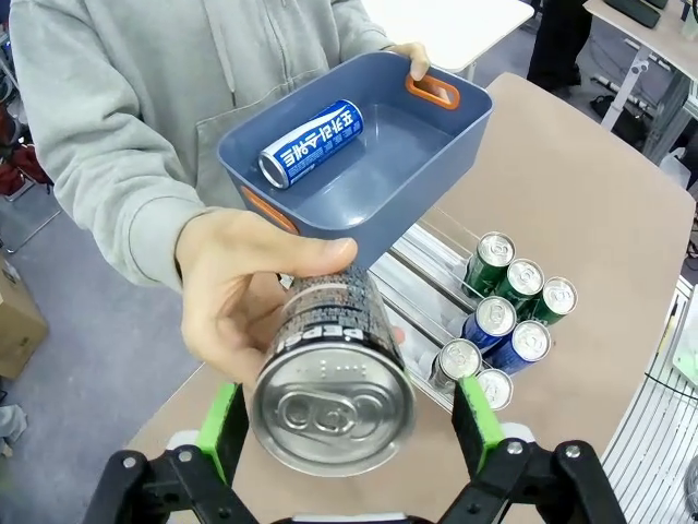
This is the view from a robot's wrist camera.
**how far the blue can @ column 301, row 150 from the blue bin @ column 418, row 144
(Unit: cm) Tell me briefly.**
15.6 cm

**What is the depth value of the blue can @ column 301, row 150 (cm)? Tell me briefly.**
Maybe 42.4 cm.

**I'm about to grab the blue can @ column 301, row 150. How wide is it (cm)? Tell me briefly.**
About 5.1 cm.

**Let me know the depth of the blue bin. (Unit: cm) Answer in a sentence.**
Its depth is about 48.5 cm.

